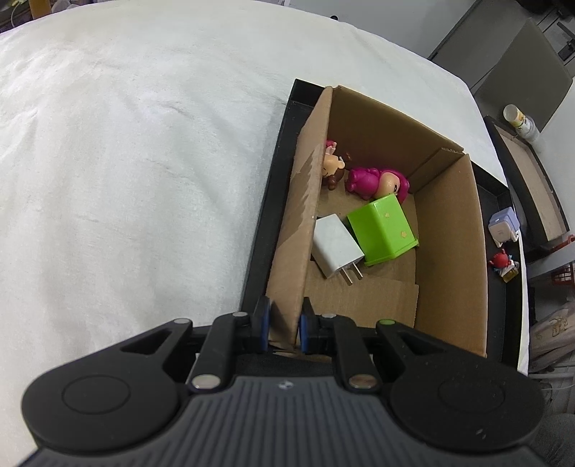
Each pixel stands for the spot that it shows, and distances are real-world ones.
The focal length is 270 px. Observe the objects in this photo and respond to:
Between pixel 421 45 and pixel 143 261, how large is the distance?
1713 mm

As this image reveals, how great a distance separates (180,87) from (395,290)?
1.026ft

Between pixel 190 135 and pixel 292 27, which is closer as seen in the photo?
pixel 190 135

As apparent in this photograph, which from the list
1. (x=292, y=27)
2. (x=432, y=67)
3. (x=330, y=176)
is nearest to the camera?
(x=330, y=176)

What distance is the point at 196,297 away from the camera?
0.194m

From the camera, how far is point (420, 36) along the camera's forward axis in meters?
1.028

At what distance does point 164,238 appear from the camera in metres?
0.201

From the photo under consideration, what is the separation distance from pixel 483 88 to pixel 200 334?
85.1cm

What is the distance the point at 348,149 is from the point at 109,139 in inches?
9.37

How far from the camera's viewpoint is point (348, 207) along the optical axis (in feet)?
0.805

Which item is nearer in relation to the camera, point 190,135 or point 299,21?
point 190,135

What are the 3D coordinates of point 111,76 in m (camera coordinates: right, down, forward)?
(-0.222, -0.211, 0.244)

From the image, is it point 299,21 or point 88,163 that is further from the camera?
point 299,21

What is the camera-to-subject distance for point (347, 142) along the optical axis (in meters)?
0.227

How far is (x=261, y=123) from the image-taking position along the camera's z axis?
0.265m

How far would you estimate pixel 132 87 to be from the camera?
245 mm

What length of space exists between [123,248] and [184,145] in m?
0.112

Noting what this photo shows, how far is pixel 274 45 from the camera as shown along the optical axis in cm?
32.6

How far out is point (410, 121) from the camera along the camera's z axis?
18.9 centimetres

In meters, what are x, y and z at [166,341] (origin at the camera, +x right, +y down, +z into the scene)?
(-0.037, 0.032, 0.075)

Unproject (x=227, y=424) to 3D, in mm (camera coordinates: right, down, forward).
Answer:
(-12, 38, 44)

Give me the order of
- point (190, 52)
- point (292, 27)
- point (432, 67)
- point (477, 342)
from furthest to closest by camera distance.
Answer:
point (432, 67) → point (292, 27) → point (190, 52) → point (477, 342)

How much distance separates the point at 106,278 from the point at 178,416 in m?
0.176
